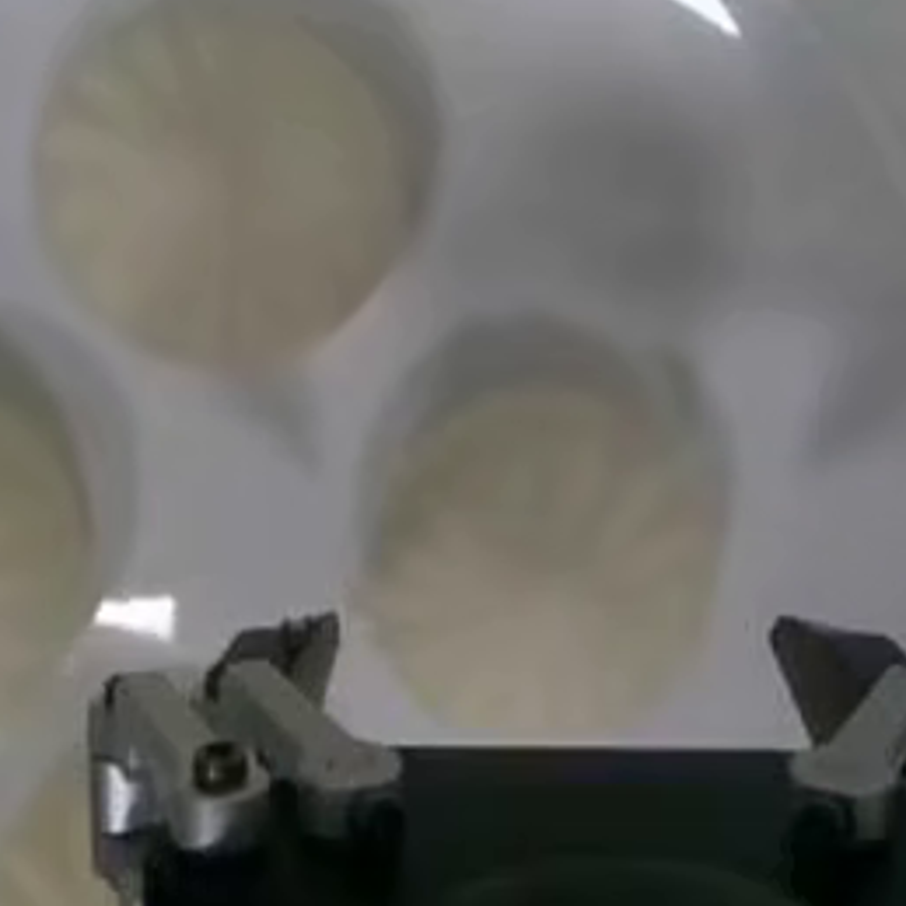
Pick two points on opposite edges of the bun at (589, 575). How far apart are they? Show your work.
Actual size ≈ 8.1 cm
Edges: (380, 516), (706, 609)
Size in the image = √((706 − 380)² + (609 − 516)²) = 339 px
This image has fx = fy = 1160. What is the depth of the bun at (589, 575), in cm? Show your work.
Depth = focal length × actual size ÷ size in the image = 1160 × 8.1 ÷ 339 = 27.7 cm
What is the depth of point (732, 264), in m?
0.274
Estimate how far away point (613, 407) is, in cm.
27.4
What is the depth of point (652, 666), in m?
0.276
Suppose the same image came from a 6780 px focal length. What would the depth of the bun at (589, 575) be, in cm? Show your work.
Depth = focal length × actual size ÷ size in the image = 6780 × 8.1 ÷ 339 = 162.0 cm
